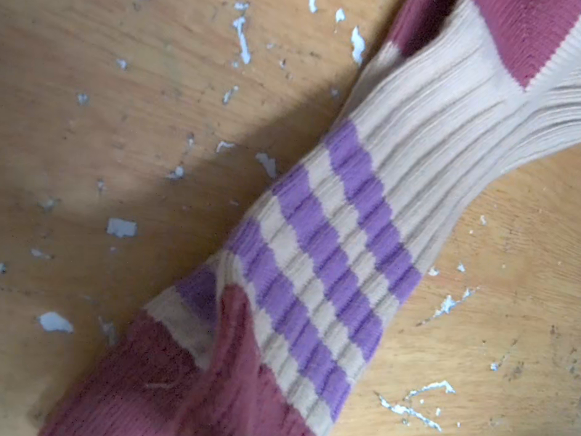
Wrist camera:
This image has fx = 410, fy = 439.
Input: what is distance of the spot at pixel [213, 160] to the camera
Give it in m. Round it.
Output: 0.12m.
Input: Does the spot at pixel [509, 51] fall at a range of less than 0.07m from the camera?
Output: No.
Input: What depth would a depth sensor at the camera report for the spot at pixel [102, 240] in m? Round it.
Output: 0.10m.
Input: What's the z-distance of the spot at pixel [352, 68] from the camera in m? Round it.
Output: 0.14m.
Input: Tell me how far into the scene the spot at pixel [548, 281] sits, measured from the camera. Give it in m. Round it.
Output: 0.26m.
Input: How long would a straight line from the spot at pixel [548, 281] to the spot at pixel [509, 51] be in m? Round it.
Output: 0.14m.
